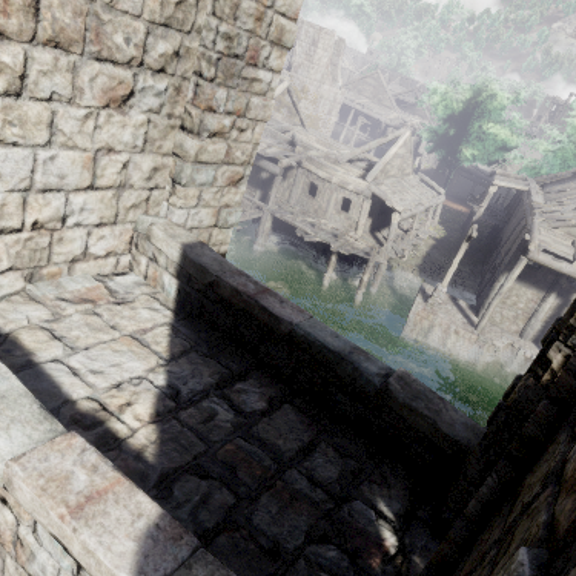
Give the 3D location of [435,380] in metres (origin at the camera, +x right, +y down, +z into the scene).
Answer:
(6.92, 4.31, 22.04)

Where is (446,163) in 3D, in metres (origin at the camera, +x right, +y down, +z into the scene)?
(14.93, -11.55, 45.33)

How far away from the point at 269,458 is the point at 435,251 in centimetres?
3276

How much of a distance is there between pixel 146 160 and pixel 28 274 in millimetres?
1933

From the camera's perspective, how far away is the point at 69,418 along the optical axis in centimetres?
453

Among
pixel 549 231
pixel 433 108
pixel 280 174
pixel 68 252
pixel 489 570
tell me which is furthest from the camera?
pixel 433 108

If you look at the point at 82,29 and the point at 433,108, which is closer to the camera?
the point at 82,29

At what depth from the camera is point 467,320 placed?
25.7 meters

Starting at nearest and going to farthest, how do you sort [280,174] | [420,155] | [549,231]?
[549,231] → [280,174] → [420,155]

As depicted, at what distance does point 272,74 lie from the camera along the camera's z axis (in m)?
6.91

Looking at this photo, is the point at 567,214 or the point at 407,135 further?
the point at 407,135

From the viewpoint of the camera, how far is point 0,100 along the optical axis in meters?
4.90

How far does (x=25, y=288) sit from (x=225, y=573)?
14.8ft

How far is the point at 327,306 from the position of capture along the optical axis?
25.9m

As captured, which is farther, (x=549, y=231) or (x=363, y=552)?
(x=549, y=231)

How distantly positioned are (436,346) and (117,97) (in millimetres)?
22241

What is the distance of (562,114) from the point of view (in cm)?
6896

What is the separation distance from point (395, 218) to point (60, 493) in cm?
2679

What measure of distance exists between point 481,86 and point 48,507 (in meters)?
47.4

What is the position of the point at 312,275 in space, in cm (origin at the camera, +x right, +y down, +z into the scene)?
(156, -66, 2872)

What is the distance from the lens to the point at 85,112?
5548 millimetres

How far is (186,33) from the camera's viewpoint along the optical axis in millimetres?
5937

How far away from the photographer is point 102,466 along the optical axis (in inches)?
130
